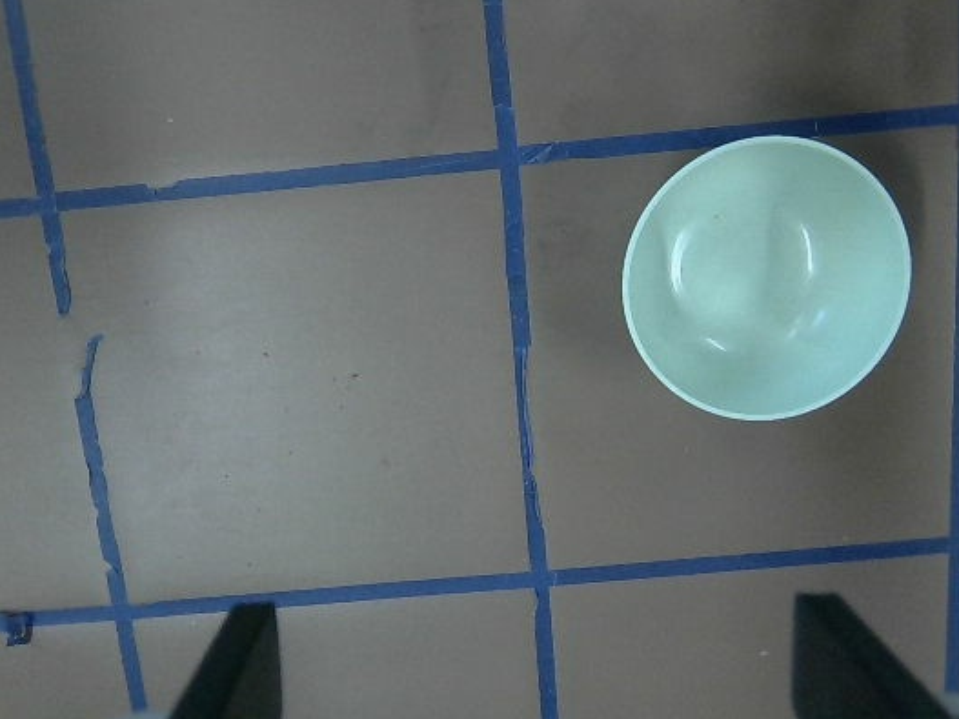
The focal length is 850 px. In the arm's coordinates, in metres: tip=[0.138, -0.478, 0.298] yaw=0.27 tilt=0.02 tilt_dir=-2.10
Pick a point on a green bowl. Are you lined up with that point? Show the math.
Green bowl: pixel (765, 273)
Going straight down, the gripper lands at: (500, 346)
Offset right in the picture ~ 0.140 m
Offset up in the picture ~ 0.037 m
Picture right, in the arm's axes = (cos(yaw), sin(yaw)) = (cos(0.27), sin(0.27)) = (0.964, 0.267)
Picture up, in the arm's axes = (-sin(yaw), cos(yaw)) = (-0.267, 0.964)
Move = offset right * picture right + offset up * picture up = 0.140 * (0.964, 0.267) + 0.037 * (-0.267, 0.964) = (0.125, 0.073) m
Target = tip + move = (0.138, -0.478) + (0.125, 0.073) = (0.263, -0.405) m
Distance to move = sqrt(0.125**2 + 0.073**2) = 0.145 m
Lined up (within 0.02 m)? 0.145 >= 0.02, so no
